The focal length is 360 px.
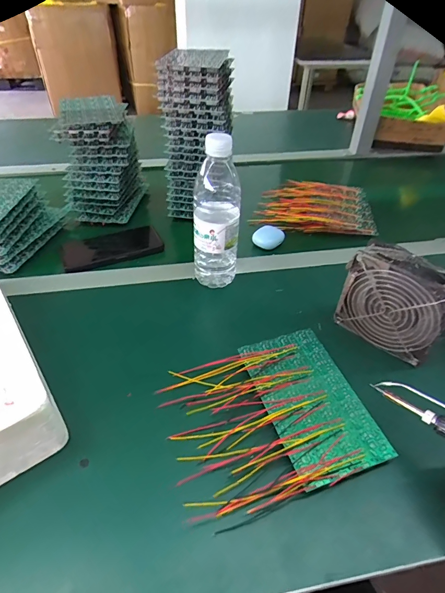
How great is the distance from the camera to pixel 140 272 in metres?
0.565

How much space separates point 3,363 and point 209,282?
0.286 meters

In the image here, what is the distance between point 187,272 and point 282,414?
269 mm

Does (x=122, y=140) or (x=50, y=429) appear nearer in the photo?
(x=50, y=429)

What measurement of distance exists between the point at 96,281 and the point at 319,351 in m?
0.344

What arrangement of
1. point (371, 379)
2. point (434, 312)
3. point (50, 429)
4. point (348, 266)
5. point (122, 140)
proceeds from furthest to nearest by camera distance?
point (122, 140) > point (371, 379) > point (348, 266) > point (434, 312) > point (50, 429)

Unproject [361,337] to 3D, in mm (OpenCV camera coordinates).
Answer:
(187, 55, 483)

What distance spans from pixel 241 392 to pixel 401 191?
943 mm

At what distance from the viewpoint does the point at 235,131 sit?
82.59 inches

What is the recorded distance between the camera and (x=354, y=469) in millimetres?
345

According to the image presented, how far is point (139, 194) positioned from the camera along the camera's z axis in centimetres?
76.0

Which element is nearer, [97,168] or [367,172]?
[97,168]

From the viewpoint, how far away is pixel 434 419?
34.1cm

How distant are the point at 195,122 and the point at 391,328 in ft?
1.396

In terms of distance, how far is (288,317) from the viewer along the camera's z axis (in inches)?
20.96

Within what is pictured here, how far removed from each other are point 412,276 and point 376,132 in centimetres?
71.7

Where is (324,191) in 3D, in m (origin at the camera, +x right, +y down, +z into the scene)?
(0.214, -0.221, 0.755)

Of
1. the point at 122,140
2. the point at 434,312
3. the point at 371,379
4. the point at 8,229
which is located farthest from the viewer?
the point at 122,140

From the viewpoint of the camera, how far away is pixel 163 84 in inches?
21.91

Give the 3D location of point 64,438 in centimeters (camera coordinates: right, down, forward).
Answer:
(-15.9, 14.3, 36.1)

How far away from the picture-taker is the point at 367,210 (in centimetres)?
72.8

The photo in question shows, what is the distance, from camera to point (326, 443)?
364mm

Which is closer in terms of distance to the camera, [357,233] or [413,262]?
[413,262]
